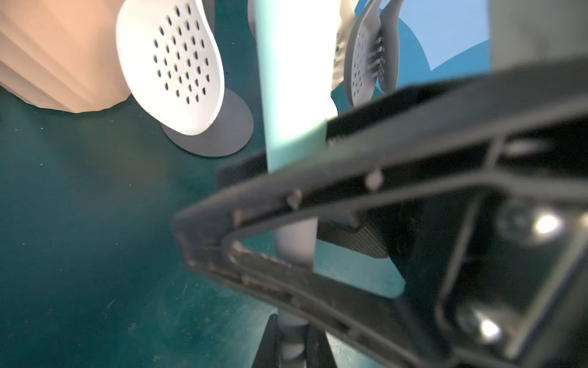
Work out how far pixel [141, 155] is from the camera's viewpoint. 267 millimeters or so.
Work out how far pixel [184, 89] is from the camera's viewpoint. 199 millimeters or so.
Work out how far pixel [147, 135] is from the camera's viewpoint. 279 millimeters or so.
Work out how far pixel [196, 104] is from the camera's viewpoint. 202 millimeters or so.
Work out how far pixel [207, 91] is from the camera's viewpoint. 192 millimeters or so.
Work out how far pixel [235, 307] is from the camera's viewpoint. 244 millimeters or so.
